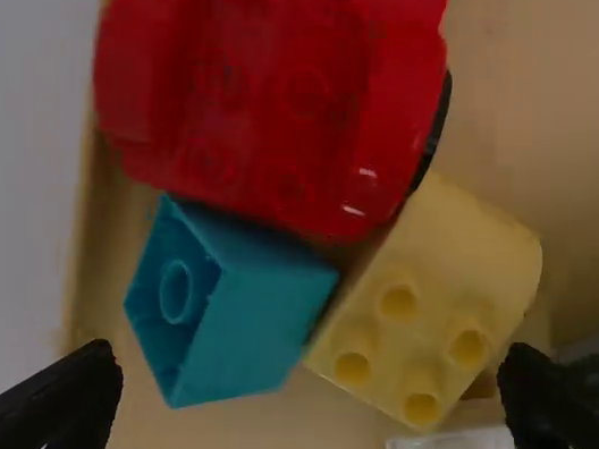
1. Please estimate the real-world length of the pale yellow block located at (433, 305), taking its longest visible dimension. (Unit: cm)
Approximately 5.1 centimeters.
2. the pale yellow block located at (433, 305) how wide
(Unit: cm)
Approximately 3.4 centimeters.
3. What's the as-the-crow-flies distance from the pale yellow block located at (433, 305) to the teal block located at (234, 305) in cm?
Approximately 4.0 centimeters.
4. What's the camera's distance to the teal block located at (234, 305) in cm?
Approximately 8.4 centimeters.
